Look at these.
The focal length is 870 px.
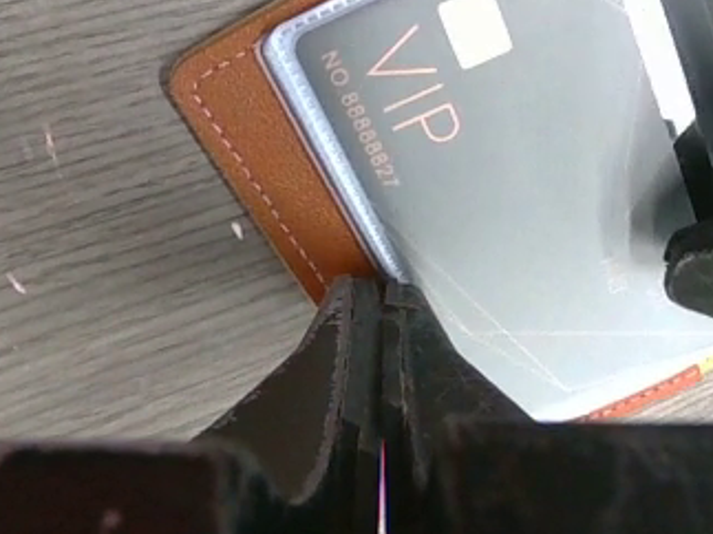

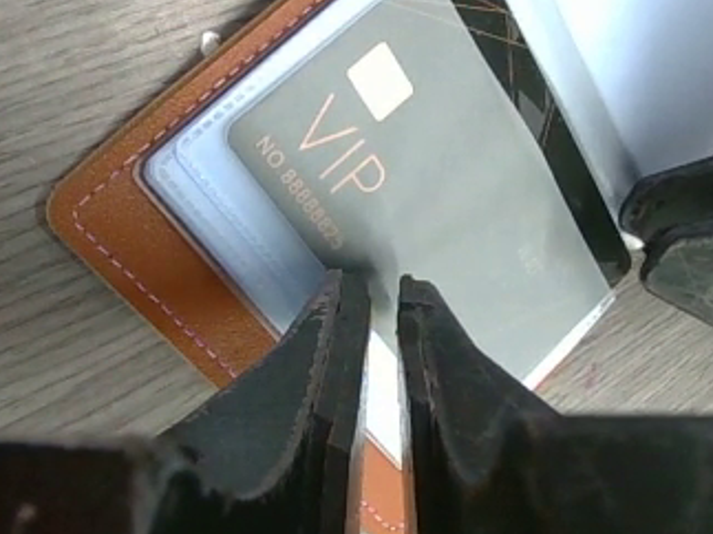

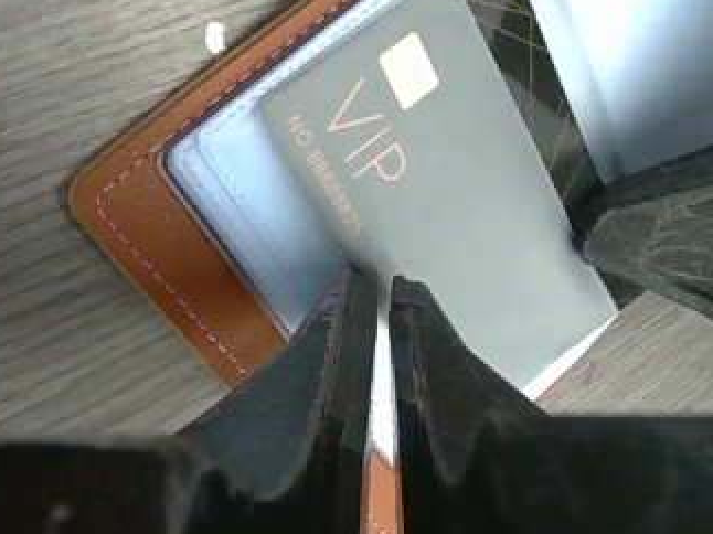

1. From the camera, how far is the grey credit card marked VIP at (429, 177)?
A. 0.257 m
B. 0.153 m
B.
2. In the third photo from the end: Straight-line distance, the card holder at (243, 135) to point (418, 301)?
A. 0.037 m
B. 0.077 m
A.
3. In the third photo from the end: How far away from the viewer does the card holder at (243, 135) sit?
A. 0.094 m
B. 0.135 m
B.
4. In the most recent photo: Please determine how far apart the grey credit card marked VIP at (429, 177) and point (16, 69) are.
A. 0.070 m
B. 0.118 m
A.
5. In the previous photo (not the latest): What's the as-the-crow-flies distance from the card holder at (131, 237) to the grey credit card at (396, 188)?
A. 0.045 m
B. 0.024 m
A.
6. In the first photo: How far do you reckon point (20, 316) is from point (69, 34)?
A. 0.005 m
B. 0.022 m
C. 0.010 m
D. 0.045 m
D.
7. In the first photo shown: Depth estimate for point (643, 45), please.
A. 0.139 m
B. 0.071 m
A.
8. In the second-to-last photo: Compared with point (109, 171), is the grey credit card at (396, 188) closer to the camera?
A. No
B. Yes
A.
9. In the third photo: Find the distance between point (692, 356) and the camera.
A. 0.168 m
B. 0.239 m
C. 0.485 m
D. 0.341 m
B.
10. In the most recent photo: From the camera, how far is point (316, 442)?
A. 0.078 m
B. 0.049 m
A.
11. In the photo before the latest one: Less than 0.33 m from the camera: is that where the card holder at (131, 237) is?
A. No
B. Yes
B.
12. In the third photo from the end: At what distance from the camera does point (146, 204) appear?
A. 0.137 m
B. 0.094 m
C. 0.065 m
A.
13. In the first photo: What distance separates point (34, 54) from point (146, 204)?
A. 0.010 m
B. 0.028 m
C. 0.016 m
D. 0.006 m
B.
